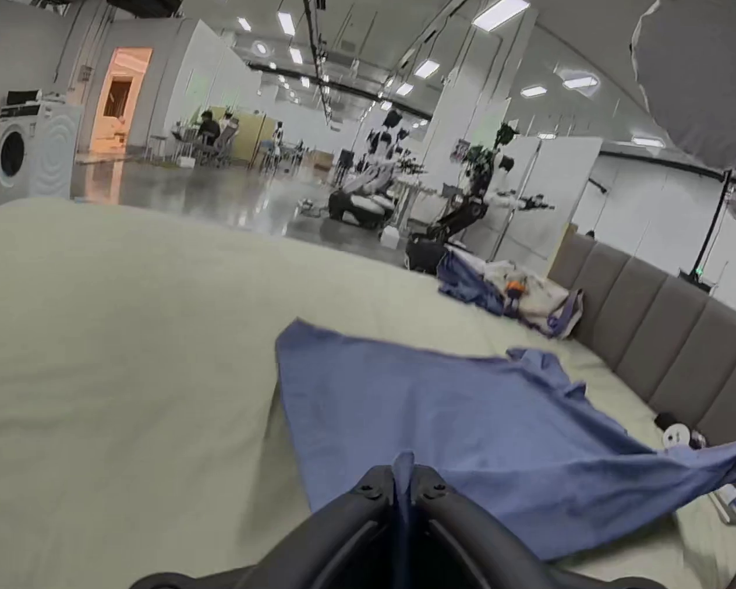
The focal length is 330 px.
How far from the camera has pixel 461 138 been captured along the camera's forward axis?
5522 millimetres

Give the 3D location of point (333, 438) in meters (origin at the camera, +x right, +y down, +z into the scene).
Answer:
(-0.034, 0.136, 0.294)

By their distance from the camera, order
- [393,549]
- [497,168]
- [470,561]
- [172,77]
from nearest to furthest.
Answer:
[470,561] → [393,549] → [497,168] → [172,77]

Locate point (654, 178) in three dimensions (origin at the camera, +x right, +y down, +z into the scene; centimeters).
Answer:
(667.3, -300.9, 559.0)

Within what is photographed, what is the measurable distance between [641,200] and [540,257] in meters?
6.241

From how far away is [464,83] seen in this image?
5.266 meters

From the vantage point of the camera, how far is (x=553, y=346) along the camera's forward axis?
2.749 ft

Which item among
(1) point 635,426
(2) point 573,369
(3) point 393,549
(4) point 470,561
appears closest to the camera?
(4) point 470,561

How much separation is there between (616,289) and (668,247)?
24.544 ft

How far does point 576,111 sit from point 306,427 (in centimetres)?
888.1

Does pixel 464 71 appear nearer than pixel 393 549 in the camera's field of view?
No

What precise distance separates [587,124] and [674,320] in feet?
27.512

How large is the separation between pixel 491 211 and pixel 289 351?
12.826 ft

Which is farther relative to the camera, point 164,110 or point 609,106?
point 609,106

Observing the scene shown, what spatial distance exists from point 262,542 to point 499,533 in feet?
0.709

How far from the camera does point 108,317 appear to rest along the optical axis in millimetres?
378

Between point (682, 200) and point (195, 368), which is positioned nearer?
point (195, 368)

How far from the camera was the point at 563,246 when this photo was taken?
112.5 centimetres

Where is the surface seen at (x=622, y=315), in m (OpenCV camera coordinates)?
(0.770, 0.047, 0.805)

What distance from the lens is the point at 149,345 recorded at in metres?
0.360

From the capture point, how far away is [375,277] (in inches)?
35.62

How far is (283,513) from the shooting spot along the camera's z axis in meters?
0.225

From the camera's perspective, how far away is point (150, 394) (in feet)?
0.958
